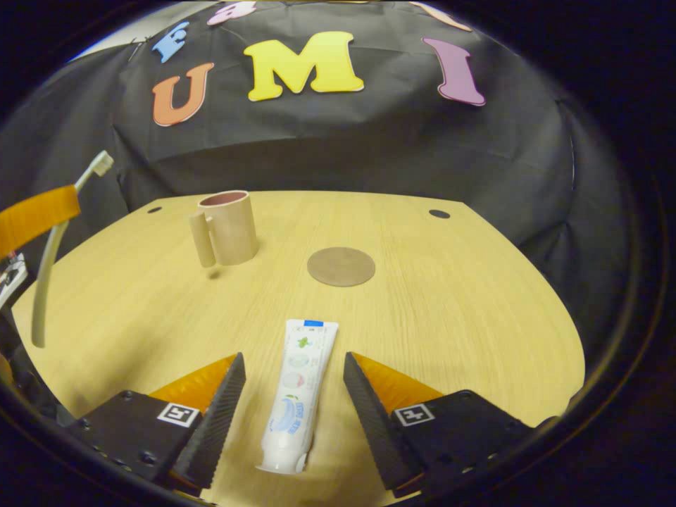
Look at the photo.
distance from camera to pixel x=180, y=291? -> About 22.9 cm
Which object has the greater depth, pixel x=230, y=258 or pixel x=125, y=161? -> Pixel x=125, y=161
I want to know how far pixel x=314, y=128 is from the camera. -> About 54.6 cm
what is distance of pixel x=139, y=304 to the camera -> About 19.6 cm
